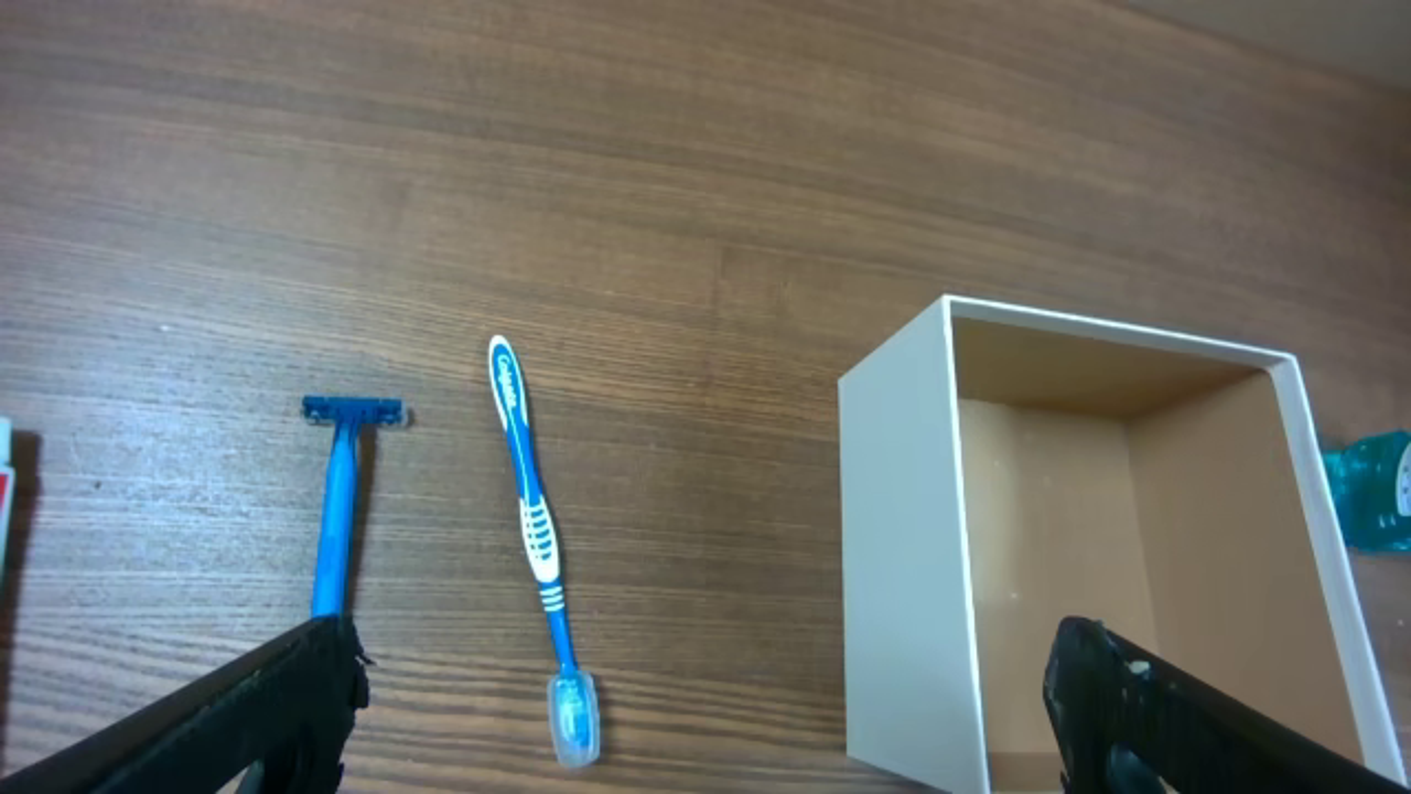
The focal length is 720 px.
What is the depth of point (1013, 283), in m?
0.434
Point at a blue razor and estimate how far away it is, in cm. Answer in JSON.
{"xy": [345, 411], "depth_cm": 30.4}
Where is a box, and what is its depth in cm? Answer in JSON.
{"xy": [1085, 481], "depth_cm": 39.9}
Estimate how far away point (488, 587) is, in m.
0.307
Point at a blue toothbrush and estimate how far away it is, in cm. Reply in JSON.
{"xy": [569, 684], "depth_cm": 28.8}
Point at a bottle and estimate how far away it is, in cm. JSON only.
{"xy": [1370, 470], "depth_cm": 42.2}
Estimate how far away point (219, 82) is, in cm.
34.9
